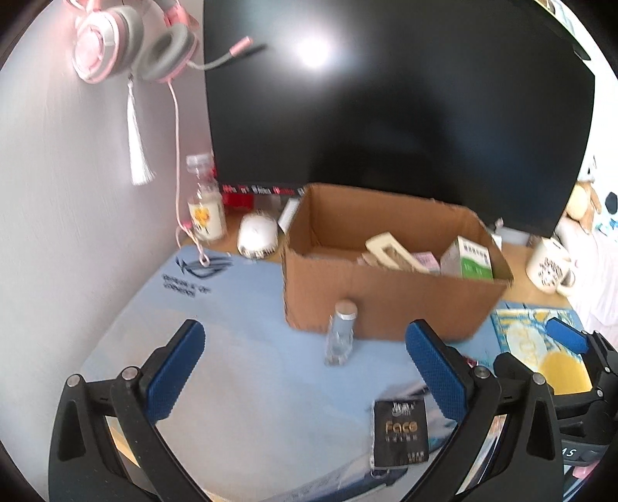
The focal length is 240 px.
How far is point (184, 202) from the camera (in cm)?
34.0
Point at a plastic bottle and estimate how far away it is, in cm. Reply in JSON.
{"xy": [209, 227], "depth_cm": 35.1}
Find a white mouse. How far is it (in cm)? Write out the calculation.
Position in the image: (258, 239)
Opposite edges: (238, 235), (277, 235)
Span in the image = 277 - 238 = 39 px
Real span ~ 6.2 cm
Depth = focal length * real span / span in the image = 240 * 6.2 / 39 = 38.2 cm
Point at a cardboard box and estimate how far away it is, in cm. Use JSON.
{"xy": [331, 227], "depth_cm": 33.9}
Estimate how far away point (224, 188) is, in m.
0.329
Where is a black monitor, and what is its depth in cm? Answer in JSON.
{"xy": [458, 102], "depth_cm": 19.9}
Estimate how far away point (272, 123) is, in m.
0.261
